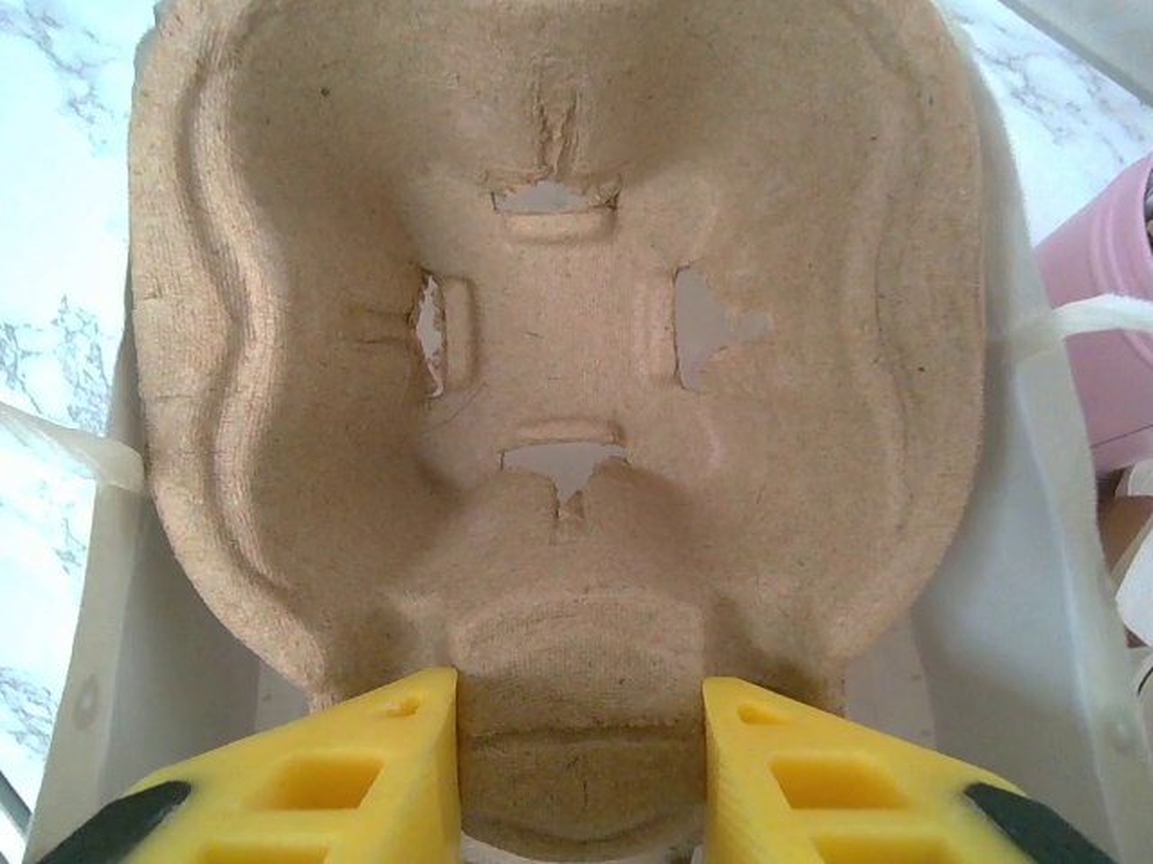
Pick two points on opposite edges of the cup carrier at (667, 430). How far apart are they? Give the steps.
Physical size ≈ 10.4 cm
Opposite edges: (145, 430), (979, 430)
Apparent size = 979 - 145 = 834 px
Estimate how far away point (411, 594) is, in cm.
9.7
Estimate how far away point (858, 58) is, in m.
0.091
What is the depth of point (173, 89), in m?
0.082
